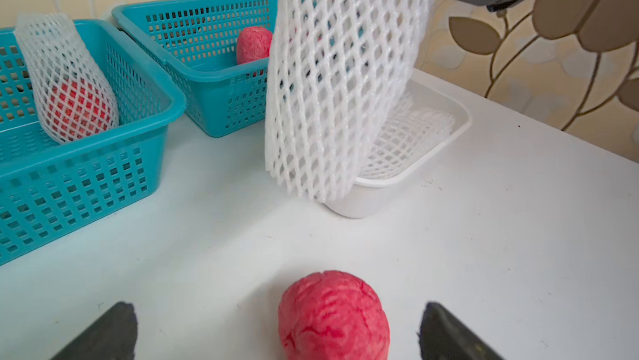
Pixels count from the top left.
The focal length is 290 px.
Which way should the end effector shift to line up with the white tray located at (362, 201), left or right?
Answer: right
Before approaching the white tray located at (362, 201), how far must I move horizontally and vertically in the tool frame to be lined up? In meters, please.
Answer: 0.083 meters right, 0.083 meters down.
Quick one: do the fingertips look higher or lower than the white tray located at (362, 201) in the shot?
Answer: Lower.
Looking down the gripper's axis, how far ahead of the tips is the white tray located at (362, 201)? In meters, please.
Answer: About 0.172 meters.
